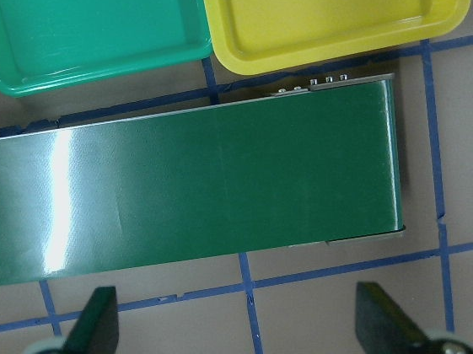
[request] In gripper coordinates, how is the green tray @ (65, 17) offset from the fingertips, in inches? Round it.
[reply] Go 6 inches to the left, 7 inches up and 11 inches forward.
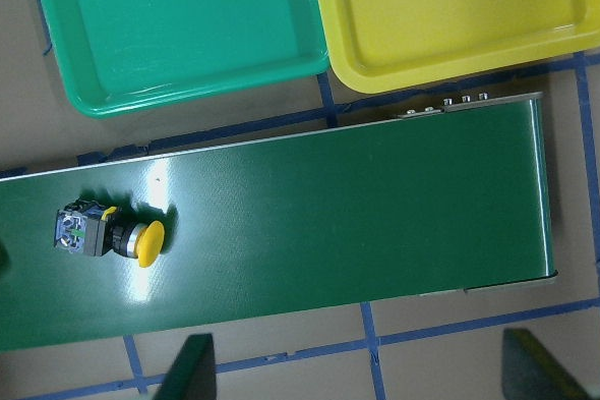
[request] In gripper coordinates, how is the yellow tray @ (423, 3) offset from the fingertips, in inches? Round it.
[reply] Go 3 inches to the right, 7 inches up and 12 inches forward.
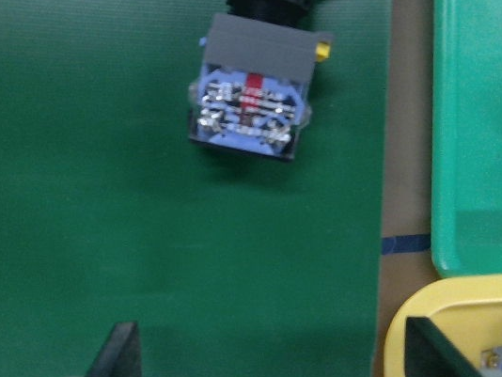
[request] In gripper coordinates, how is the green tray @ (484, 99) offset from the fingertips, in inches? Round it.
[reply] Go 5 inches to the right, 3 inches up and 3 inches forward.
